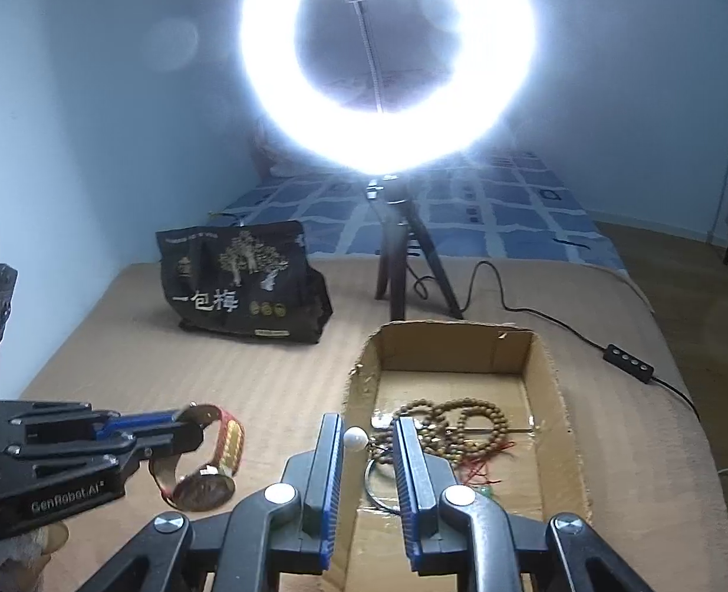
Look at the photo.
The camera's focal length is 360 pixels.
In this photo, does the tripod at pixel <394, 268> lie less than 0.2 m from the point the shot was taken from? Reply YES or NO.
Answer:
NO
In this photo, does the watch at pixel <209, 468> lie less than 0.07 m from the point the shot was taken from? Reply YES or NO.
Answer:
NO
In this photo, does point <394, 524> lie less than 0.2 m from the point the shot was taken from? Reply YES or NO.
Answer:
NO
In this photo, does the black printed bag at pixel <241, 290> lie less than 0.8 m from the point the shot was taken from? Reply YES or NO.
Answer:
YES
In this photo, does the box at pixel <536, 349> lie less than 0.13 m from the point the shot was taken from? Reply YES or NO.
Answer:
NO
